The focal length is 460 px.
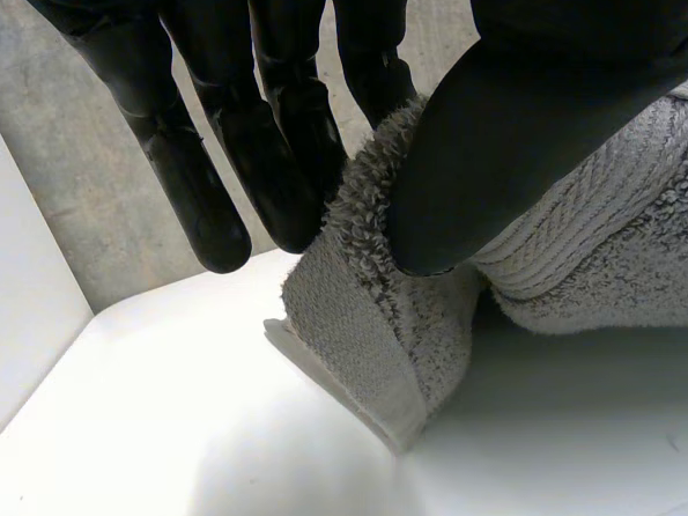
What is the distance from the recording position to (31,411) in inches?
15.62

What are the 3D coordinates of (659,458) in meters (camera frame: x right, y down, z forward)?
(0.132, 0.084, 0.185)

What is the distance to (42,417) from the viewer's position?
0.380 m

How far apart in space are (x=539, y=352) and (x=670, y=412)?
0.075m

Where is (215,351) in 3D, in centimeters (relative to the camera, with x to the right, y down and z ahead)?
(-11.2, 8.1, 39.7)

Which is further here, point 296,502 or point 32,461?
point 32,461

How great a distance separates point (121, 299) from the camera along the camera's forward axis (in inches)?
25.34

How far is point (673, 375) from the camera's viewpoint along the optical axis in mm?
225

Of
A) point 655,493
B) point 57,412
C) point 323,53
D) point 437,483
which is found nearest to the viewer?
point 655,493

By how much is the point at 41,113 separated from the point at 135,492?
1.670 ft

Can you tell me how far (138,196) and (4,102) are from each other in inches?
7.18

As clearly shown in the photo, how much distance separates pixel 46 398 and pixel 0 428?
3.9 centimetres

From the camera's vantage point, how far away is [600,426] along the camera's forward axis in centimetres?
20.9

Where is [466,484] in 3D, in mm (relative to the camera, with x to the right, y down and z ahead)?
(55, 101, 201)

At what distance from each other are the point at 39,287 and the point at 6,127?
211 mm

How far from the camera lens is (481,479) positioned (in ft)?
0.659

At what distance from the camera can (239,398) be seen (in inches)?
12.44

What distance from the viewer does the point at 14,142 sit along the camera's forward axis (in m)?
0.569

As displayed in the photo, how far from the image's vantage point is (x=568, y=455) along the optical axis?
19.9cm

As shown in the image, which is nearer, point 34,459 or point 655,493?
point 655,493

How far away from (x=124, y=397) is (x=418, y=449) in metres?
0.256

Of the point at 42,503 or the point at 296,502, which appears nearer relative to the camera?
the point at 296,502

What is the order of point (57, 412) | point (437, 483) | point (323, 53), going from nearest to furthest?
point (437, 483) → point (57, 412) → point (323, 53)
